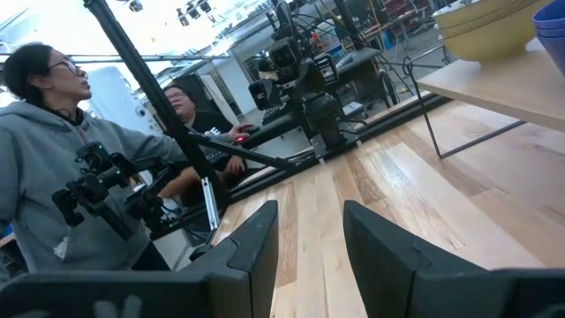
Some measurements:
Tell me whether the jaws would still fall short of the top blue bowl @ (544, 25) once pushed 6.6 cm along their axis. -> yes
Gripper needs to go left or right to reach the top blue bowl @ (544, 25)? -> right
